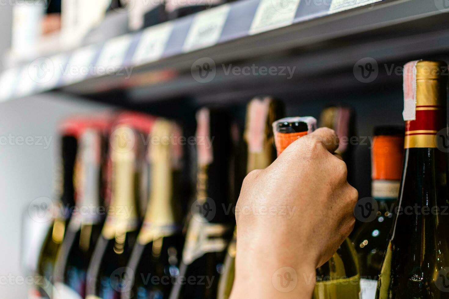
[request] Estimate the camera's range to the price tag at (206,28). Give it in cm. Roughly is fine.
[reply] 54 cm
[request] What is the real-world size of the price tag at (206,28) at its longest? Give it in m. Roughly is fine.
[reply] 0.06 m
